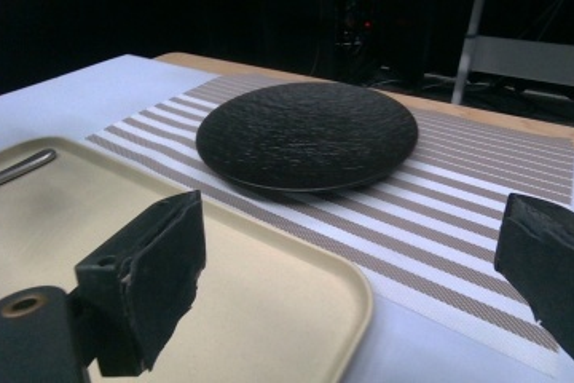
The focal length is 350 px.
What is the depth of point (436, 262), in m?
0.227
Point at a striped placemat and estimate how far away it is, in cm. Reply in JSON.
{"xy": [410, 225], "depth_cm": 25.5}
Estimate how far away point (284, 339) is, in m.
0.188
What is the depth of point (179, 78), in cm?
50.6
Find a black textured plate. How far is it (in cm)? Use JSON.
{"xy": [302, 136], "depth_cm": 34.4}
